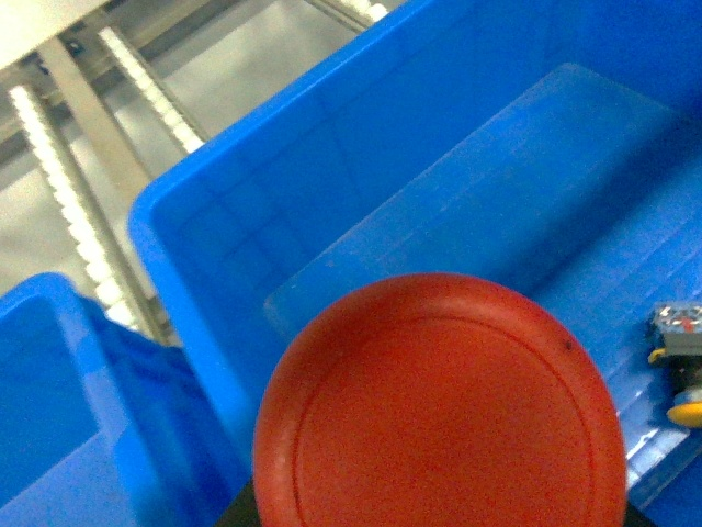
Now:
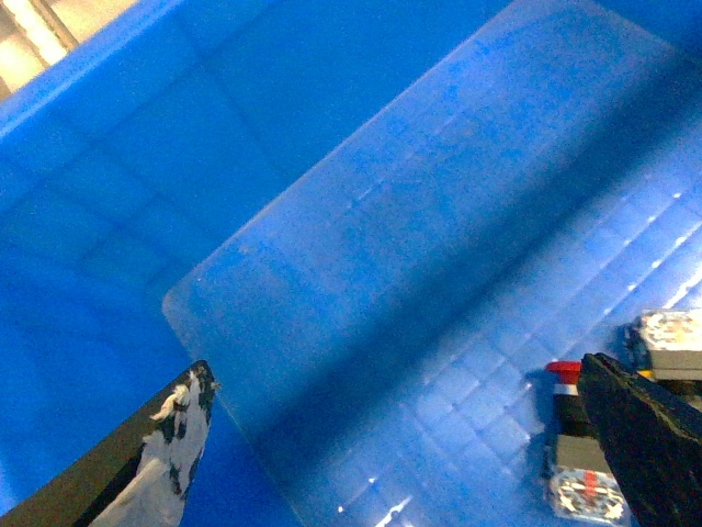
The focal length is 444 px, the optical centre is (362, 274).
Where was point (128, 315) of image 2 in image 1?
[242, 310]
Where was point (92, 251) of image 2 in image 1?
[231, 254]
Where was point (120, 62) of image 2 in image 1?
[280, 118]
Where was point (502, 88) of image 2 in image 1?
[536, 142]
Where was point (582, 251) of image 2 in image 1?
[607, 266]
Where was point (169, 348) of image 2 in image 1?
[270, 338]
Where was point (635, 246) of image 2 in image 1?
[650, 261]
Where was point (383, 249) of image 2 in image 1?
[442, 264]
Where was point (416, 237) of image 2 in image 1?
[469, 255]
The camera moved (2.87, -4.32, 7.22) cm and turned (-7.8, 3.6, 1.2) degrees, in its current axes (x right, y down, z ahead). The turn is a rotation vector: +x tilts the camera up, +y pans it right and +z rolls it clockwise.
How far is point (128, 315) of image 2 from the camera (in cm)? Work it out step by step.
In image 1: (242, 310)
Lens distortion: small
Corrected for the turn = (242, 310) rotated by (7.8, -3.6, -1.2) degrees = (212, 252)
Shift in x = 212 − 128 = 84 px
Pixels from centre = 212 − 362 = -150 px
Depth = (focal length × move right − pixels from centre × move ahead) / shift = (444 × 2.87 − (-150) × 7.22) / 84 = (1274.28 − (-1083)) / 84 = 2357.28 / 84 = 28.1 cm
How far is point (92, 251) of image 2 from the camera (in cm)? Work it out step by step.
In image 1: (231, 254)
Lens distortion: small
Corrected for the turn = (231, 254) rotated by (7.8, -3.6, -1.2) degrees = (197, 195)
Shift in x = 197 − 92 = 105 px
Pixels from centre = 197 − 362 = -165 px
Depth = (focal length × move right − pixels from centre × move ahead) / shift = (444 × 2.87 − (-165) × 7.22) / 105 = (1274.28 − (-1191.3)) / 105 = 2465.58 / 105 = 23.5 cm
